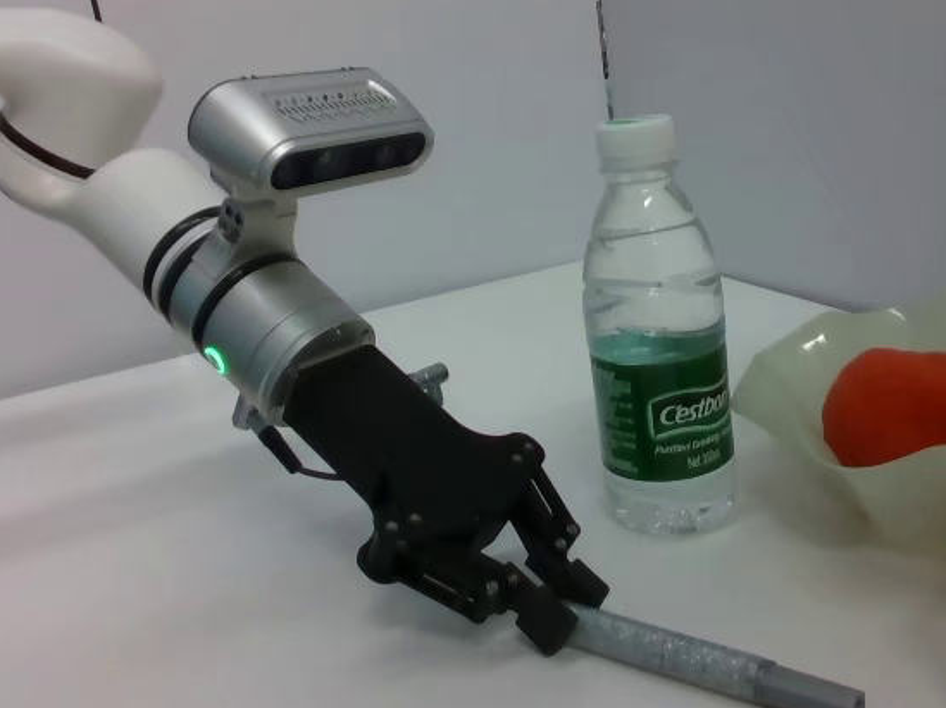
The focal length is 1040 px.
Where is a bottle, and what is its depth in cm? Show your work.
Location: (653, 297)
Edges: (640, 118), (670, 532)
Apparent size = sqrt((670 - 640)**2 + (532 - 118)**2) = 415 px
True size ~ 17.5 cm
Distance = focal length * true size / apparent size = 1040 * 17.5 / 415 = 43.9 cm
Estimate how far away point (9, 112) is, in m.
0.459
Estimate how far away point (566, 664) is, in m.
0.376
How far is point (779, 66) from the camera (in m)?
0.735
